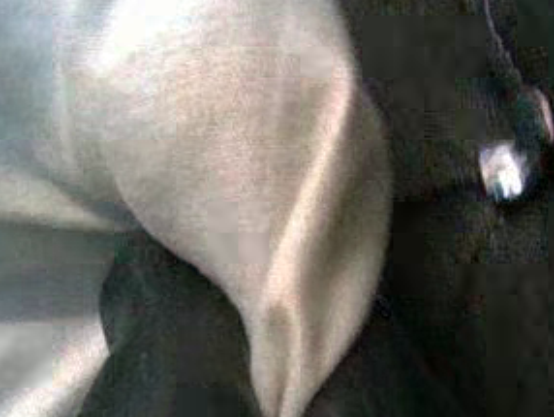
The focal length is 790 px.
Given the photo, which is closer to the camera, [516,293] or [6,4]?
[6,4]

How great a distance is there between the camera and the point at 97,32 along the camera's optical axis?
7.3 centimetres

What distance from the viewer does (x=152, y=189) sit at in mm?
72

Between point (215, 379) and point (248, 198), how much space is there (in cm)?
1.6

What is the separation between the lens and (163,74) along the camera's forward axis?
2.73 inches

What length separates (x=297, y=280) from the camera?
0.215 feet

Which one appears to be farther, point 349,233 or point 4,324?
point 4,324

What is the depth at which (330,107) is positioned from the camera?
7.0 cm

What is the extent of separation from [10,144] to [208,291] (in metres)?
0.03

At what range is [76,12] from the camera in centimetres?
7.4

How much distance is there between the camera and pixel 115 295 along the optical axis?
0.07 m

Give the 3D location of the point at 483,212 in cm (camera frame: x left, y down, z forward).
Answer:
(-2.5, 0.1, 10.3)

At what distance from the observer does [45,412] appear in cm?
9.0

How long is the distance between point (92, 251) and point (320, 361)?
0.04m

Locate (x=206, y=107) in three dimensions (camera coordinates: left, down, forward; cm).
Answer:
(0.6, -0.9, 6.9)

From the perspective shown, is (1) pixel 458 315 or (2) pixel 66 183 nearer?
(2) pixel 66 183

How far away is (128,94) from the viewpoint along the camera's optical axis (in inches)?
2.79

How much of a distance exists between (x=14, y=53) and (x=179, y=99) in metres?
0.02

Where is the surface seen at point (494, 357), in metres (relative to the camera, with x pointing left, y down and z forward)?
(-0.026, 0.018, 0.098)

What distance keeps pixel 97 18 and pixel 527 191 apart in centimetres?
5.4
